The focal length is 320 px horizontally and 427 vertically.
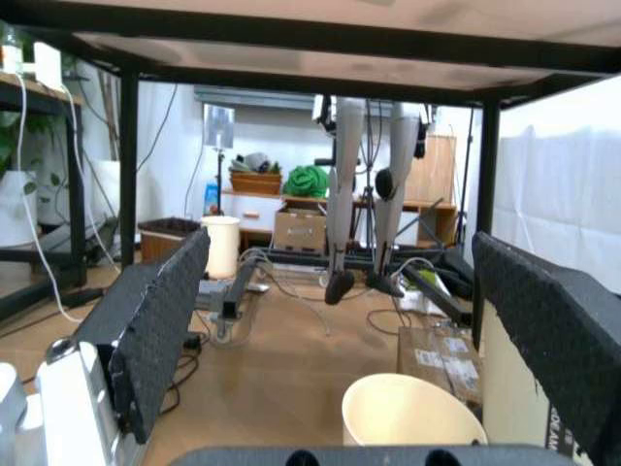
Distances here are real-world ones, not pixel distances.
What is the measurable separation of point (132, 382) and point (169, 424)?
93.3 cm

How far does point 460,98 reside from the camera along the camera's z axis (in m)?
1.013

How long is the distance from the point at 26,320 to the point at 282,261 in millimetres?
1218

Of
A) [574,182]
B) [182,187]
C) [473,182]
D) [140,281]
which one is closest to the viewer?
[140,281]

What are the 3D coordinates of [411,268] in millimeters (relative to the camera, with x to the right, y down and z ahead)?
(629, 160, 1904)

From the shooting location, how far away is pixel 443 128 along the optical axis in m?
2.440

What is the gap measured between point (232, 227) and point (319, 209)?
0.664 metres

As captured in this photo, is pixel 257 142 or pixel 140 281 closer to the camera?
pixel 140 281

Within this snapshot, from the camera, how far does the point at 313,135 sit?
2613mm

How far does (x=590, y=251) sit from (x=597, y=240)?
4.4 centimetres

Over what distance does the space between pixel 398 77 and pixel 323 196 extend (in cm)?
148.8

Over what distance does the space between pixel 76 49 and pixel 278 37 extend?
0.576m

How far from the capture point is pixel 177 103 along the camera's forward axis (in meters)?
2.592

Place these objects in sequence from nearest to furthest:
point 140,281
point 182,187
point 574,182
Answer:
point 140,281, point 574,182, point 182,187

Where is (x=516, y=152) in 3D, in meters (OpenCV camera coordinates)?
(1.133, -0.326, 1.696)

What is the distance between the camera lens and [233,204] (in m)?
2.356

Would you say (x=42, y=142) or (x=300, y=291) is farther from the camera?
(x=42, y=142)

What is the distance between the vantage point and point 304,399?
1.003 metres

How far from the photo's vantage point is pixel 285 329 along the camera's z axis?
1435 mm

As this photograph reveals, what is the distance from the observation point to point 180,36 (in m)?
0.633

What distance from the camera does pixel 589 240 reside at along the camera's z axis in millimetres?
1270

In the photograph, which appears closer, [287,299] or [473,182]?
[287,299]

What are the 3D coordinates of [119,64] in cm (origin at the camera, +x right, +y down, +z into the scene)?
(-55.1, -36.9, 91.4)
